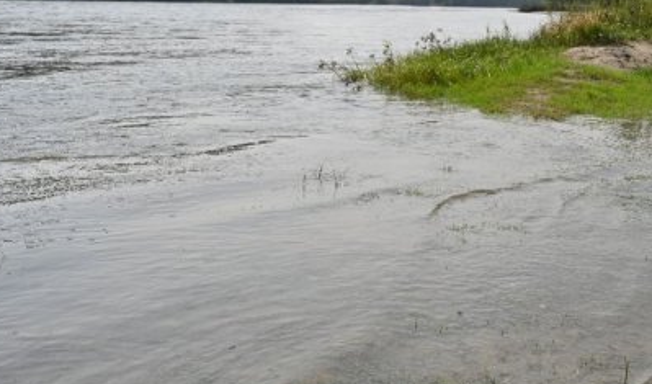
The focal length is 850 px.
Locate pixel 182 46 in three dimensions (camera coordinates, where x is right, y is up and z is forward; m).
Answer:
(-6.53, 6.68, 39.82)

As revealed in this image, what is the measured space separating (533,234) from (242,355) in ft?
13.4

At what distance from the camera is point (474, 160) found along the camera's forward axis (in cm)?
1303

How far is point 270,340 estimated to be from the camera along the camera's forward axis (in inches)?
250

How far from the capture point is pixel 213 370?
19.2ft

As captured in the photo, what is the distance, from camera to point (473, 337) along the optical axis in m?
6.25

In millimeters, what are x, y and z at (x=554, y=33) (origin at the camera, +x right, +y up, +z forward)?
(7465, 5183, 27147)

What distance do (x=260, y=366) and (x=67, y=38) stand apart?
39726 mm

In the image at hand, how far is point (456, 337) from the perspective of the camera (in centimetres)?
626

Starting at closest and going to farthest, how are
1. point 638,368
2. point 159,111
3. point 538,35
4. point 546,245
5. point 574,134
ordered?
point 638,368 < point 546,245 < point 574,134 < point 159,111 < point 538,35

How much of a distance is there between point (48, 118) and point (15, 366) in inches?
480

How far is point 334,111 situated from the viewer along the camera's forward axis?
62.4 feet

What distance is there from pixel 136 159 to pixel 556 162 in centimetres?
644

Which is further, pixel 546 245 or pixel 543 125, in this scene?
pixel 543 125

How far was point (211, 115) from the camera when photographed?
60.6 ft

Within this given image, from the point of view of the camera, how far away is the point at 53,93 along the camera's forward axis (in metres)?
21.1

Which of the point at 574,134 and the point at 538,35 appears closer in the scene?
the point at 574,134

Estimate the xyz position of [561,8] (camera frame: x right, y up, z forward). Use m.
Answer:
(9.15, 7.14, 32.31)

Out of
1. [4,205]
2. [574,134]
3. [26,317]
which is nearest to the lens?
[26,317]

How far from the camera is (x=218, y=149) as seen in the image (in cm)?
1448

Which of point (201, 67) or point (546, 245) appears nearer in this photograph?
point (546, 245)

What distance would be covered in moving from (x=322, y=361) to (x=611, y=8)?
2603 centimetres

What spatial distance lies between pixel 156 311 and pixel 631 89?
1609 cm
